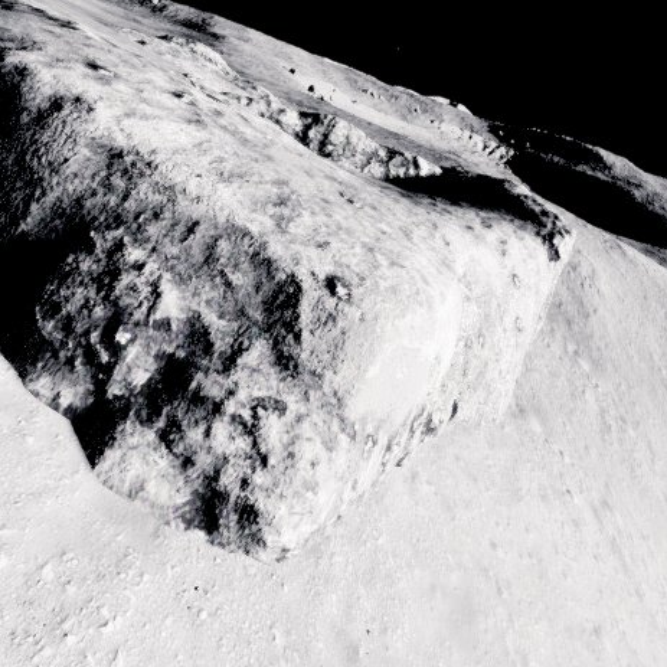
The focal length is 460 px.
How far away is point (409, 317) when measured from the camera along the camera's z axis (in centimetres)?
763

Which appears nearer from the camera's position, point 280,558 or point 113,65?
point 280,558

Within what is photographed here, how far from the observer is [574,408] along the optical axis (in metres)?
24.3

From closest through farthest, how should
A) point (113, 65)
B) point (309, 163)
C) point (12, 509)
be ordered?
point (12, 509) → point (113, 65) → point (309, 163)

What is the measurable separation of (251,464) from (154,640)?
1.93 meters

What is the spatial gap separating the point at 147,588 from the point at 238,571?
110 centimetres

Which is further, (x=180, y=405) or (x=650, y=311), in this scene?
(x=650, y=311)

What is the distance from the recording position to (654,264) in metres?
56.9

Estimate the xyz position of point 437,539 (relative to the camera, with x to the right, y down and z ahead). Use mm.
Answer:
(2038, 3922, 9016)

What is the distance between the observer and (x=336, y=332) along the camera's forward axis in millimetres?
6853

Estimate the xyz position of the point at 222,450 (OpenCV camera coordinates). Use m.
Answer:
(-1.35, 1.44, 6.11)

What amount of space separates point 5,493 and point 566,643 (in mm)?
10305

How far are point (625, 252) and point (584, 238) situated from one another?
1042 cm

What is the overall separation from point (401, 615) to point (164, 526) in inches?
147

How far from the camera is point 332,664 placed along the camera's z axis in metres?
5.80

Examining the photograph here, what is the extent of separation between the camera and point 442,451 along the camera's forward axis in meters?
12.0

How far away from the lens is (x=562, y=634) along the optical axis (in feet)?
31.5

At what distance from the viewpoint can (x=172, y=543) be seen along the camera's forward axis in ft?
18.6

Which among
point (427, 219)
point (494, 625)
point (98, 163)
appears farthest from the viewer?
point (427, 219)

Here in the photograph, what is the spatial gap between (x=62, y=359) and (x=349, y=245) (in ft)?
14.4

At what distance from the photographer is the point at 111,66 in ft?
28.9

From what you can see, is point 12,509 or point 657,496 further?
point 657,496

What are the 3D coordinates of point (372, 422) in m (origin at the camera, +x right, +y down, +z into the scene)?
(0.66, 1.41, 7.52)
